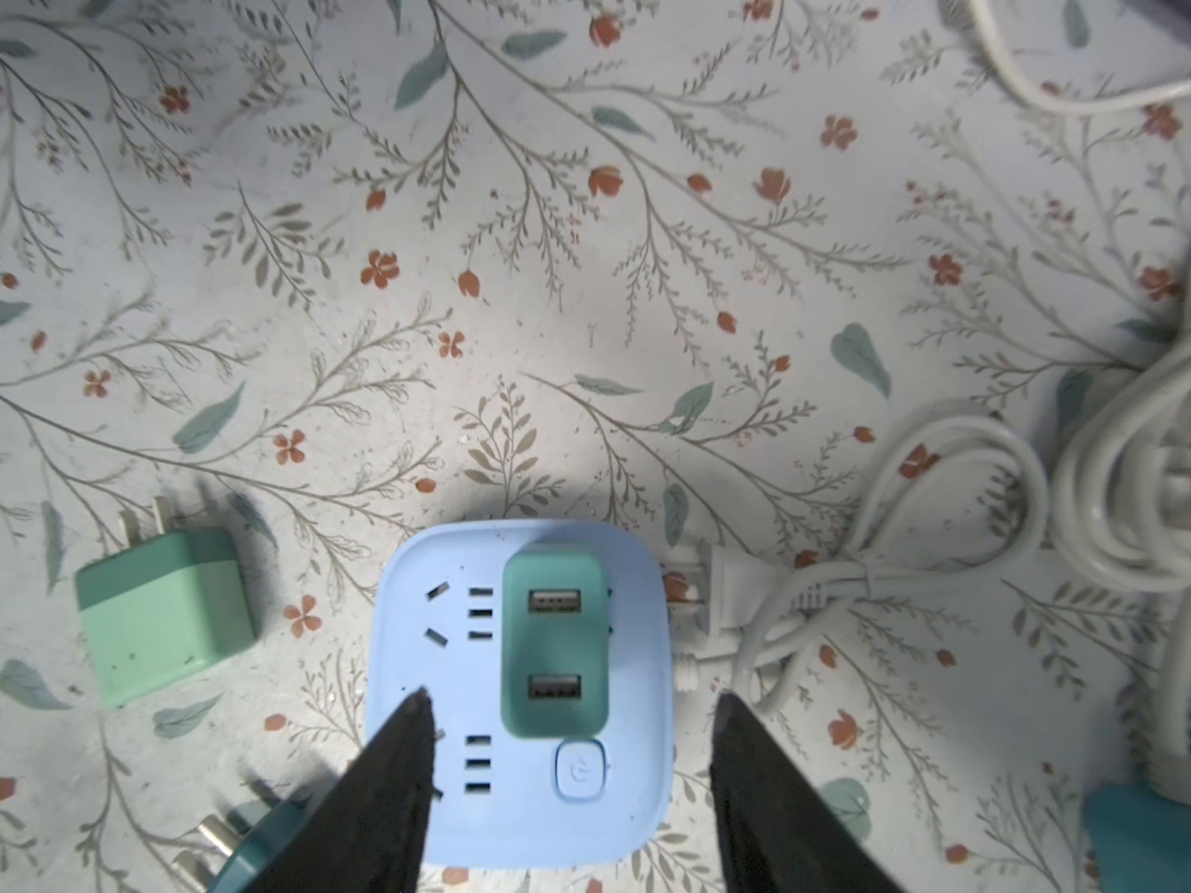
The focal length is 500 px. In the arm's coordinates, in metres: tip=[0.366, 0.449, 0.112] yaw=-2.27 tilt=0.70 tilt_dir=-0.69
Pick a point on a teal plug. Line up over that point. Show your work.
Teal plug: pixel (556, 640)
Spot straight below the gripper: (568, 689)
Error right in the picture: about -0.003 m
Error up in the picture: about 0.011 m
Picture right, in the arm's axes = (cos(yaw), sin(yaw)) = (cos(-2.27), sin(-2.27)) = (-0.644, -0.765)
Picture up, in the arm's axes = (-sin(yaw), cos(yaw)) = (0.765, -0.644)
Move = error right * picture right + error up * picture up = -0.003 * (-0.644, -0.765) + 0.011 * (0.765, -0.644) = (0.010, -0.005) m
Goal = tip + move = (0.366, 0.449) + (0.010, -0.005) = (0.376, 0.444) m
Length of the move = sqrt(0.010^2 + (-0.005)^2) = 0.011 m
Lined up before moving (within 0.02 m)? 0.011 < 0.02, so yes
